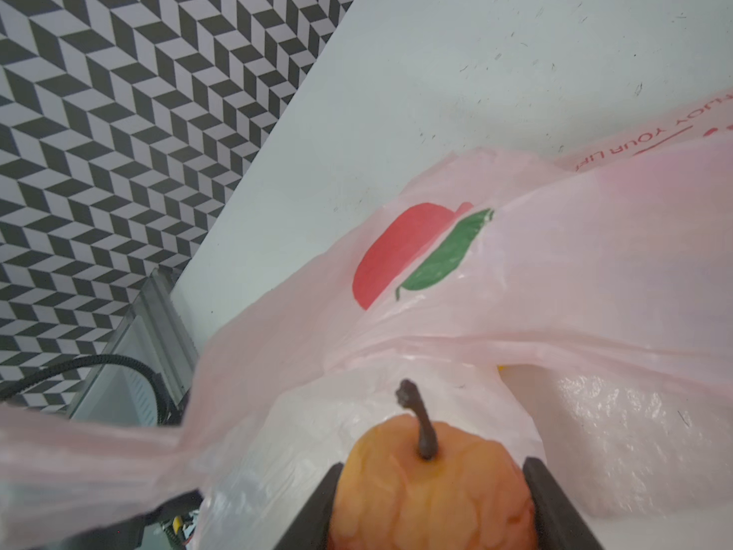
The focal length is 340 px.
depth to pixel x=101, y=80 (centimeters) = 40.7
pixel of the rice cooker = not in this picture
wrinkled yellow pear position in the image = x=430, y=519
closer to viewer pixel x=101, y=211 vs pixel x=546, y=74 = pixel x=546, y=74
